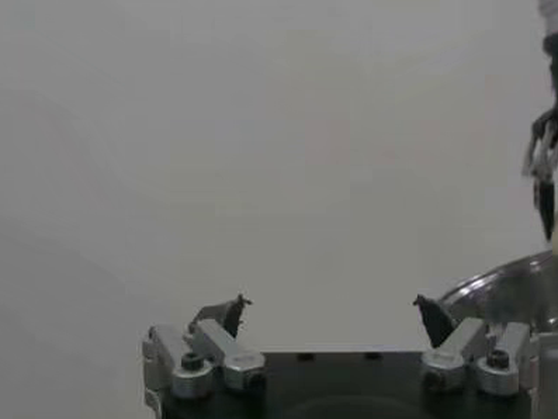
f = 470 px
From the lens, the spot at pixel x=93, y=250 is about 68.1 cm away.
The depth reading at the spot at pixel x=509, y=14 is 69.1 cm.
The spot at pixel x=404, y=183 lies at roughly 69.7 cm from the camera.
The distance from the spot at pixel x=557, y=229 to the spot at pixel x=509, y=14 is 41.3 cm.
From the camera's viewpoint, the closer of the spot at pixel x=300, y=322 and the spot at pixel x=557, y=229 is the spot at pixel x=557, y=229.
